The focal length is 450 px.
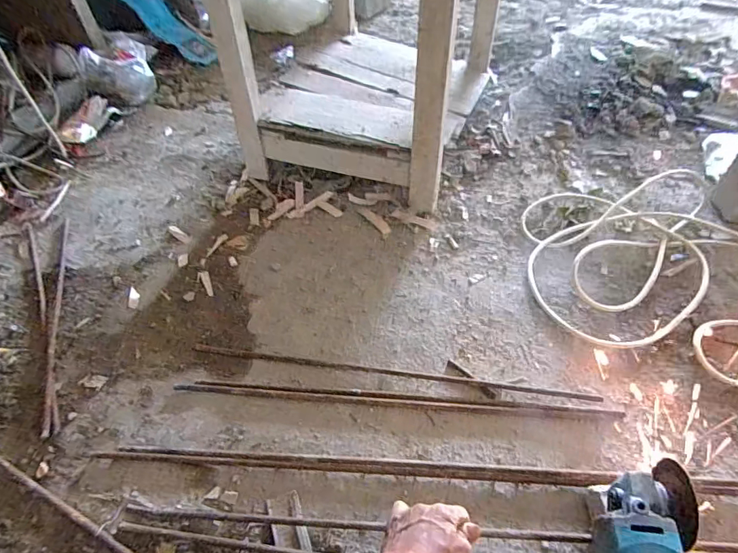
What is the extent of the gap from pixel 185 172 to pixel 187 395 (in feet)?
2.088

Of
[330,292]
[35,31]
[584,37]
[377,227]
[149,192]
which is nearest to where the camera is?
[330,292]

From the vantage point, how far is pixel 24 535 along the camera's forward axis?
0.571 metres

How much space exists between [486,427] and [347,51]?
103.0cm

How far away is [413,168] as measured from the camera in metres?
0.909

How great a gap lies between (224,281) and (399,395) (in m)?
0.415

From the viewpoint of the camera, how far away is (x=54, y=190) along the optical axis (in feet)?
3.591

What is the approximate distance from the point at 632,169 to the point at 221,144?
100.3 centimetres

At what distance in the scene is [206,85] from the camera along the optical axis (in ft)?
4.790

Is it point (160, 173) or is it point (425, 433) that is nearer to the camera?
point (425, 433)

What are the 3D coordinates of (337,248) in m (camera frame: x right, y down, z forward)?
(-0.065, -0.055, 0.923)

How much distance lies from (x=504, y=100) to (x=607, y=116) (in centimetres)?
26.6

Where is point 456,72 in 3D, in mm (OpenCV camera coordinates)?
(234, -539, 1254)

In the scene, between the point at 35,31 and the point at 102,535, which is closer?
the point at 102,535

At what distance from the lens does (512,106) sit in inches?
49.35

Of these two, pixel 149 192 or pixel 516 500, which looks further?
pixel 149 192

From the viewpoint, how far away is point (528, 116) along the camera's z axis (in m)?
1.210

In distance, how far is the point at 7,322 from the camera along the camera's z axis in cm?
81.7

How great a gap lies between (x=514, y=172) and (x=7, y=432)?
1095 millimetres

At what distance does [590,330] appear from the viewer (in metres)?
0.755

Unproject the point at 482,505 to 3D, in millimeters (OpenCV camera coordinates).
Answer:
(149, 303, 569)

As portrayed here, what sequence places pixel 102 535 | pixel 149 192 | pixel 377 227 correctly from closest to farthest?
pixel 102 535 → pixel 377 227 → pixel 149 192

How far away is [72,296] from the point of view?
85.4 centimetres
